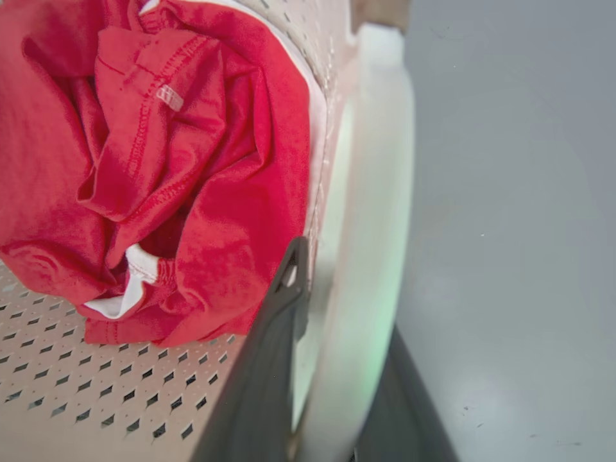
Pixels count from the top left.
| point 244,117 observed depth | 6.5 inches |
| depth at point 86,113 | 6.3 inches |
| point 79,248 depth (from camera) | 6.9 inches |
